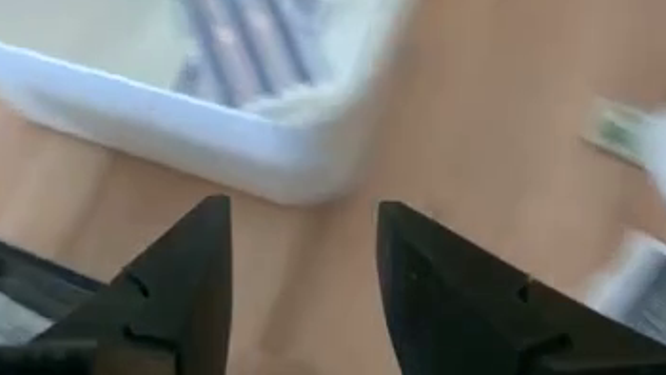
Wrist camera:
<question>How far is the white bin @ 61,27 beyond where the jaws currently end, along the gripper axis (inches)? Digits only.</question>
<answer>8.9</answer>
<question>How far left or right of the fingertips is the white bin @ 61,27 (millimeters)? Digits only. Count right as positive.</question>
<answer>-113</answer>
